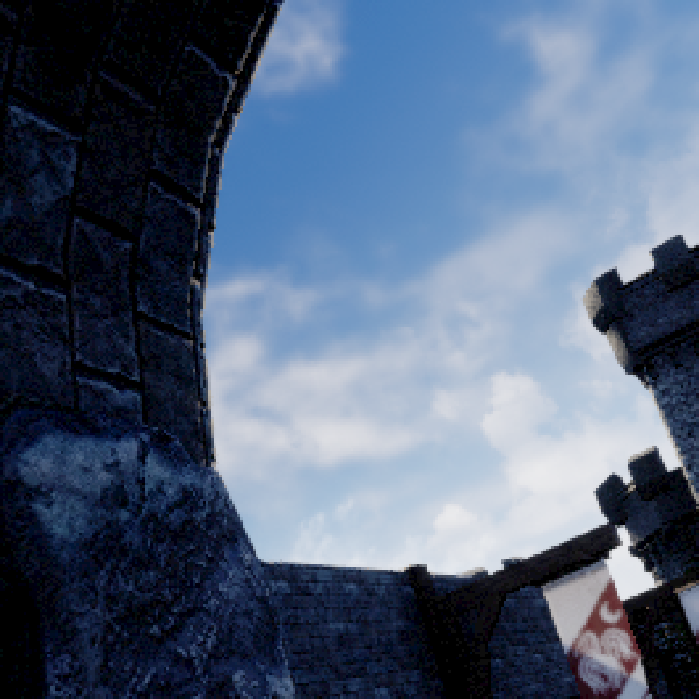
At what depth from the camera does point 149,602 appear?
1651 mm

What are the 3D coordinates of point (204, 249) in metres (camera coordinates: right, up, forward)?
(-0.34, 0.23, 2.25)

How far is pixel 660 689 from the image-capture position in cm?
2236

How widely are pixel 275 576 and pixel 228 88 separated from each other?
8.89 metres

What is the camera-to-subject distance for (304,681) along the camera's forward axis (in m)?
9.85

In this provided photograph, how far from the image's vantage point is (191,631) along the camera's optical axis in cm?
169

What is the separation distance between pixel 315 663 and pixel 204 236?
8.92 meters

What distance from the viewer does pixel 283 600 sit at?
1034 cm

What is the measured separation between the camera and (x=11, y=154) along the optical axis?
186 cm

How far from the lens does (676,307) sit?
3169 cm

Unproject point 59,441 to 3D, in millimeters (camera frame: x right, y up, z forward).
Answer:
(-524, -185, 1702)

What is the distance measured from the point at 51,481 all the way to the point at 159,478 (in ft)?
0.86

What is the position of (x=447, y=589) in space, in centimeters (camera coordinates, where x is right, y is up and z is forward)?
(164, -409, 1392)

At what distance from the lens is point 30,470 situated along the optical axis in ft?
5.29

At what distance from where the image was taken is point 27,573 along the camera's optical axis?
1.49 meters

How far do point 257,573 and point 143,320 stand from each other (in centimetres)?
62

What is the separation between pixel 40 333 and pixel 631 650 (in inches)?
446
